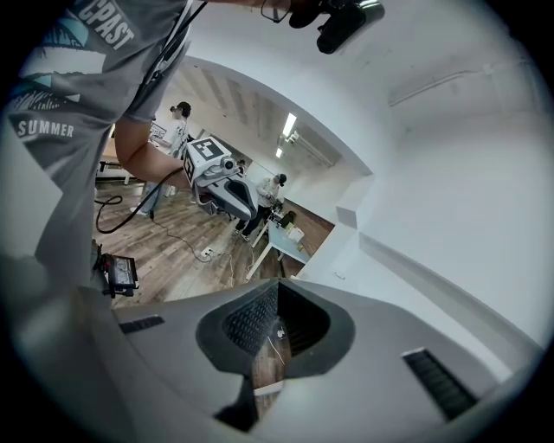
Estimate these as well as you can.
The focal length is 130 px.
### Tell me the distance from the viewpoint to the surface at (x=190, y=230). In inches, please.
74.4 inches.

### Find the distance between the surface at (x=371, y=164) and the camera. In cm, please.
120.3 centimetres.

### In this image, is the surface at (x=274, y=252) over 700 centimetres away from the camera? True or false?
False.

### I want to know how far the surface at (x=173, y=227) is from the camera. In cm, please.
168.1 centimetres.

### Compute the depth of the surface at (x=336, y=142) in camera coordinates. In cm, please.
119.8 centimetres.

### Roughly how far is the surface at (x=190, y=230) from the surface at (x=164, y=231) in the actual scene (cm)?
43.4 centimetres.

